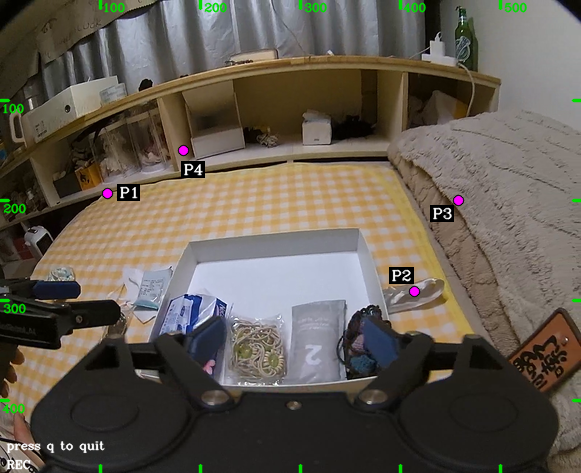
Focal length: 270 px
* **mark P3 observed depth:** 16 in
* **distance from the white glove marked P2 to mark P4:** 31 in
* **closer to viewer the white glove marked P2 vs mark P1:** The white glove marked P2
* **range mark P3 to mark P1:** 41 in
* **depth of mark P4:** 31 in
